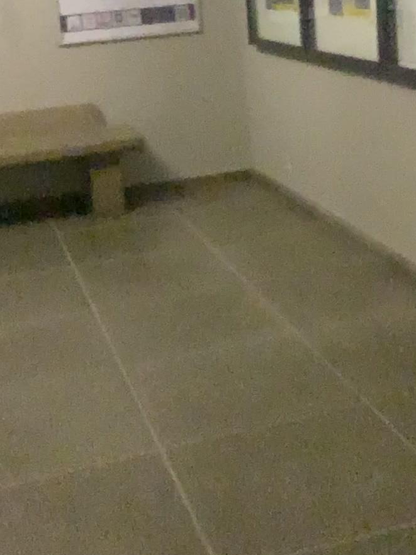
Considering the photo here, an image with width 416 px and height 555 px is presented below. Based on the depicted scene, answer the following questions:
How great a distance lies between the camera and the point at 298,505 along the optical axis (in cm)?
275

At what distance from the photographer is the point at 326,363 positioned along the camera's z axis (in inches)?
142

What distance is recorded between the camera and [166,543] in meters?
2.64

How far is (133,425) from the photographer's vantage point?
329cm

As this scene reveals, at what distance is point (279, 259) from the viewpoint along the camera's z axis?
4.70 meters

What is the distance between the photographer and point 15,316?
14.2 ft

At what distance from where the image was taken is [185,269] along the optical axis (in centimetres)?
470

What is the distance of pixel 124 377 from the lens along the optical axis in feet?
12.0
